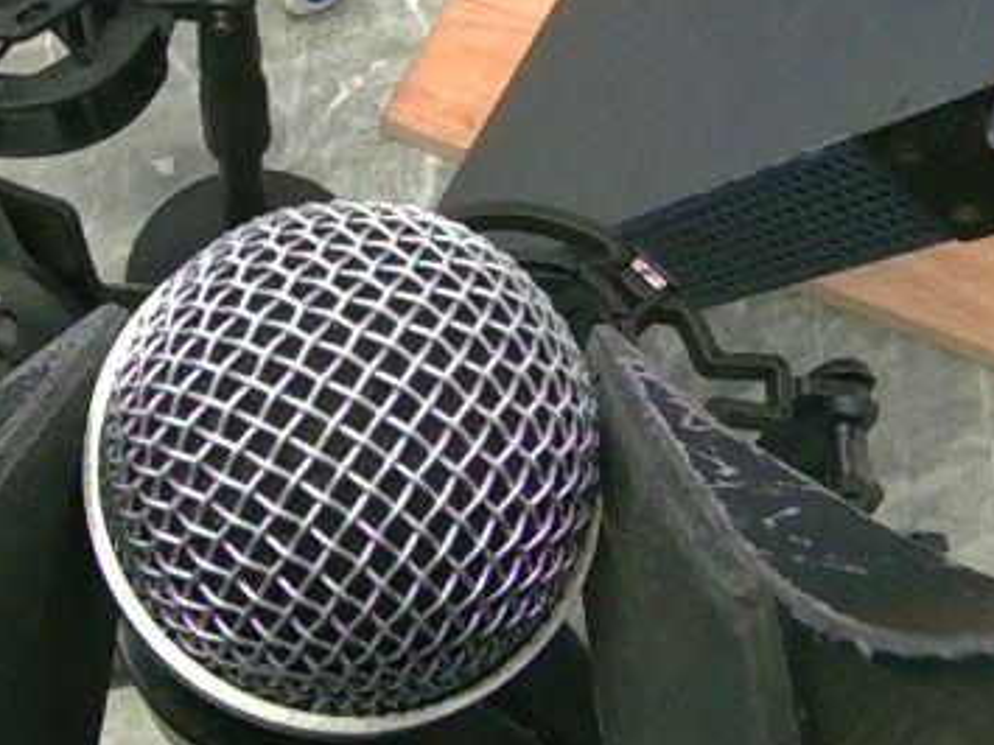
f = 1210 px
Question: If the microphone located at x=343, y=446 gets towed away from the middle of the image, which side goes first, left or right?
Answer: left

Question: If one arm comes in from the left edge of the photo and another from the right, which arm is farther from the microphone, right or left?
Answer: right

